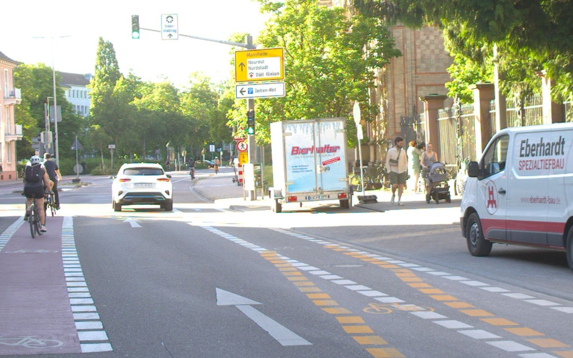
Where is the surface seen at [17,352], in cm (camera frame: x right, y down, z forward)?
(-218, 140, 1048)

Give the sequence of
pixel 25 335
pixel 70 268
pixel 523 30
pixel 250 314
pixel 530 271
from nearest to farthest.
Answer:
pixel 25 335, pixel 250 314, pixel 530 271, pixel 70 268, pixel 523 30

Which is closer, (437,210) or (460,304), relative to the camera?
(460,304)

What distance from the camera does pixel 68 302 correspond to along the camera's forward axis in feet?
46.2

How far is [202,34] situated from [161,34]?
1.42 meters

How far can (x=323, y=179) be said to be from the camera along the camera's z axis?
3533cm

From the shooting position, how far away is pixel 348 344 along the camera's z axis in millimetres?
10916

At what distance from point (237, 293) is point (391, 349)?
4495mm

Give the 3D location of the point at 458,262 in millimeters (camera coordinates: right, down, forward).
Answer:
(2482, 1200, 18604)

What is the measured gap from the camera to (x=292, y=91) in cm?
4338

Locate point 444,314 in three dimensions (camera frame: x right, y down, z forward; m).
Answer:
(1.58, 1.34, 12.90)

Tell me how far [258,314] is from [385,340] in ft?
7.32

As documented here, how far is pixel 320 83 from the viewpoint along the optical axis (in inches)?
1917

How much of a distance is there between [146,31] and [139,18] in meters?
0.58

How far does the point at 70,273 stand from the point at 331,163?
18.1 metres

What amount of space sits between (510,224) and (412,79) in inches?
1127

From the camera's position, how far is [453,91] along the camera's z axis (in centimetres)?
4693

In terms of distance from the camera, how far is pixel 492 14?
89.3 ft

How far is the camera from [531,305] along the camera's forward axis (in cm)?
1355

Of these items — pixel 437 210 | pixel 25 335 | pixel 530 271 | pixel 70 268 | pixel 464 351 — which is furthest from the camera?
pixel 437 210

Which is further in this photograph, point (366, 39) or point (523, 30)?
point (366, 39)

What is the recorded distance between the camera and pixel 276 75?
43.7 m

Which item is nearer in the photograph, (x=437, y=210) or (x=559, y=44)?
(x=559, y=44)
